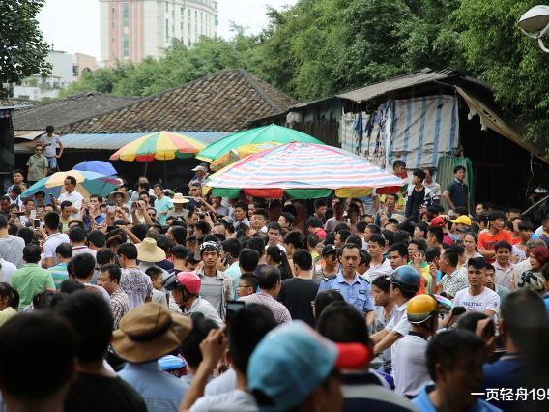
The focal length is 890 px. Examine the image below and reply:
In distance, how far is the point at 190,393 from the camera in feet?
12.9

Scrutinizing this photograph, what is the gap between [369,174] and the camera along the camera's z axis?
12931 mm

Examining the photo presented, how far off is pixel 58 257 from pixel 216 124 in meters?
20.3

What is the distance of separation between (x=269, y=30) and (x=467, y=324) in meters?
39.4

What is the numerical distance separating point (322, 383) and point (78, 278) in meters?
5.37

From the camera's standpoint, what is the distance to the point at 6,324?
320 centimetres

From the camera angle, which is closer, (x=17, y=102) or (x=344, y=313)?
(x=344, y=313)

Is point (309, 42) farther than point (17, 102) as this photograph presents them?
No

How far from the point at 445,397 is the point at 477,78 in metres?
14.6

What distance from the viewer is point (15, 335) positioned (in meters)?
3.06

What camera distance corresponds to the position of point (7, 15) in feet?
79.5

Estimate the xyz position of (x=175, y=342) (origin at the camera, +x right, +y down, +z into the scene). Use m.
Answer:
(-0.48, 0.66, 4.30)

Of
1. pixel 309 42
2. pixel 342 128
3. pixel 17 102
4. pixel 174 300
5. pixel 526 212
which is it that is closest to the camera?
pixel 174 300

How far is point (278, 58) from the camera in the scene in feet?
120

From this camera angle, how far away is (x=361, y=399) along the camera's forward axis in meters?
3.50

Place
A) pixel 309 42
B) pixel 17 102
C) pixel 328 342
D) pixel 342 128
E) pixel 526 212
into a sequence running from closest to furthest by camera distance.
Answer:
pixel 328 342 < pixel 526 212 < pixel 342 128 < pixel 309 42 < pixel 17 102

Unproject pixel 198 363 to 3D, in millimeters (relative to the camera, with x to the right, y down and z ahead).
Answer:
(-415, 860, 4870)

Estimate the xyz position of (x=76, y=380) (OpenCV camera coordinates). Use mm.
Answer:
(-831, 734, 3734)

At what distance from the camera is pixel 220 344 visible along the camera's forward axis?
400cm

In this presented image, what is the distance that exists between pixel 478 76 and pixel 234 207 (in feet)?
24.8

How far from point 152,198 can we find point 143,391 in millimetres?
12720

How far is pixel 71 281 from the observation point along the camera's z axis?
6.67 m

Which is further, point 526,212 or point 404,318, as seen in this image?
point 526,212
